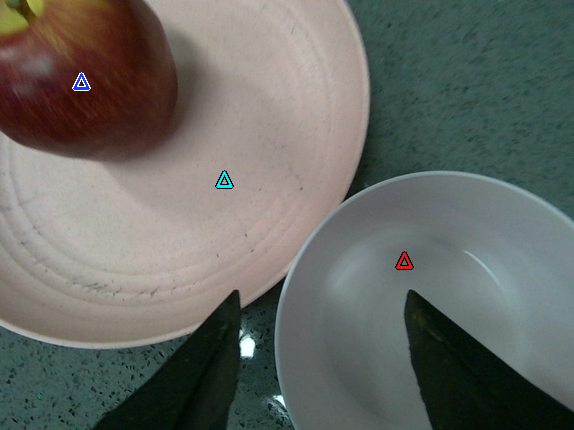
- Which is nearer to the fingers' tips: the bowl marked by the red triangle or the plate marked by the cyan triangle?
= bowl
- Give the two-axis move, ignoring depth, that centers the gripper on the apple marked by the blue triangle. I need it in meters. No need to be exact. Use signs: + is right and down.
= [-0.08, -0.05]
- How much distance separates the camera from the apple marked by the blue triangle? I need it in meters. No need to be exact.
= 0.12
